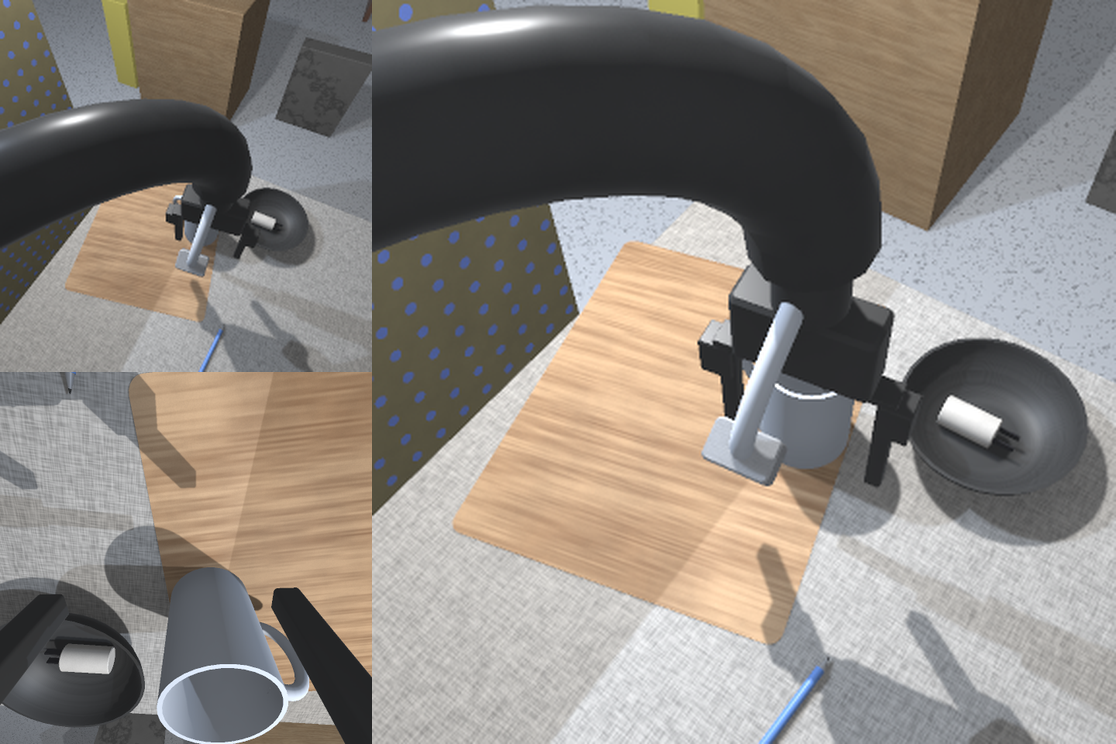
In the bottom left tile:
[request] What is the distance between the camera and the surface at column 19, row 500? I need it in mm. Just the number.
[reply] 186
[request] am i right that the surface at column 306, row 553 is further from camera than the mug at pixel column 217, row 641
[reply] Yes
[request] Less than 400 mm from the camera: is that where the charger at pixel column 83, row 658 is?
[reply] Yes
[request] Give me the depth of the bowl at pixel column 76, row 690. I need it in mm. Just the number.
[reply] 266
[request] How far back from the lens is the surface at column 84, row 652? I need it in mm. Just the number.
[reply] 230
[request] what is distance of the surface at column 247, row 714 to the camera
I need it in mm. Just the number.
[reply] 155
